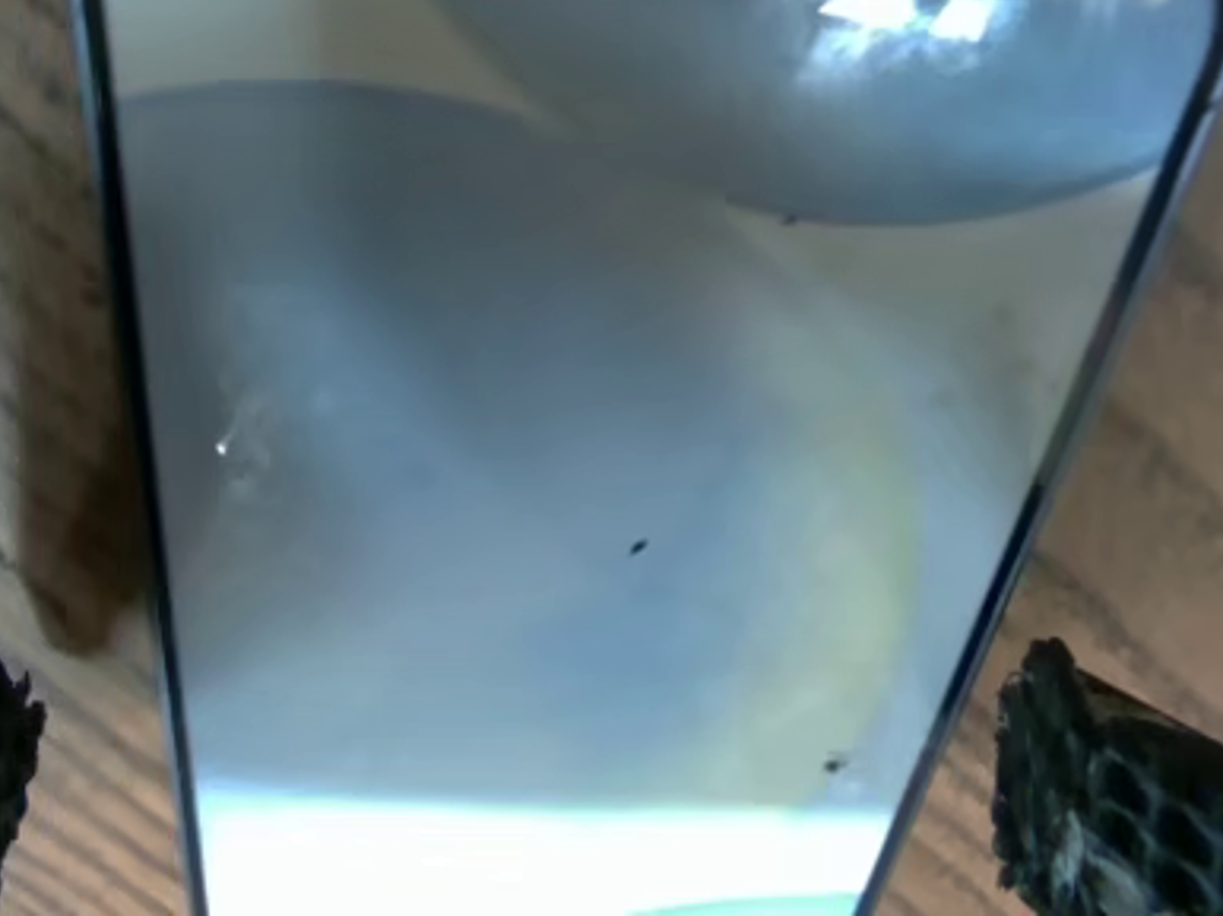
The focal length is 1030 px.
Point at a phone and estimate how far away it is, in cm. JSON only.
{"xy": [644, 156], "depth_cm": 7.8}
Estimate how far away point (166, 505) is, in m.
0.094
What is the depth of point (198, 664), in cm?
10.3
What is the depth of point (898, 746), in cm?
11.2
